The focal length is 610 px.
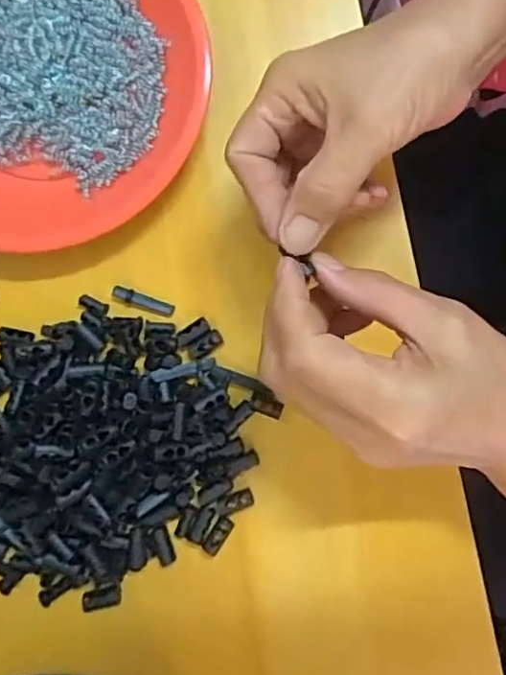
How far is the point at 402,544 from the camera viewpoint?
343 mm

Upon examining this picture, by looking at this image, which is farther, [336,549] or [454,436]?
[336,549]

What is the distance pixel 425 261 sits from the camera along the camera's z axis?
0.521m

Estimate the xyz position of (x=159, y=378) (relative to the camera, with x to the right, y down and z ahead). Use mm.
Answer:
(-48, 19, 332)

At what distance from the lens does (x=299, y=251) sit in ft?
0.852

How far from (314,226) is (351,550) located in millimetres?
183

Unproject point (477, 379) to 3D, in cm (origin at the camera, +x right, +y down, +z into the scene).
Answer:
(8.8, 1.5, 24.1)

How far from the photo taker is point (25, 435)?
32.0 centimetres

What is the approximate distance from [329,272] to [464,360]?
66 mm

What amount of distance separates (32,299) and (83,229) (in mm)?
53

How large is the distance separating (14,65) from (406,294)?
259 millimetres

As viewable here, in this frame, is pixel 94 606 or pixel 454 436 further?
pixel 94 606

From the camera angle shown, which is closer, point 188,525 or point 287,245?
point 287,245

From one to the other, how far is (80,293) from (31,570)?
143 millimetres

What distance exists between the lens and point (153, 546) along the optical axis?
34.3cm

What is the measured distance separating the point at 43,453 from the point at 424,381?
190 mm

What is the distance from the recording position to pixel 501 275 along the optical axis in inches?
20.05

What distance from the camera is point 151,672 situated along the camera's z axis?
1.148ft

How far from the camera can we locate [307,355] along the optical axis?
0.757 feet

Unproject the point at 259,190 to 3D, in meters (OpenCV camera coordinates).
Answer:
(0.003, -0.066, 0.262)

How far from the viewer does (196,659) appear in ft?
1.143
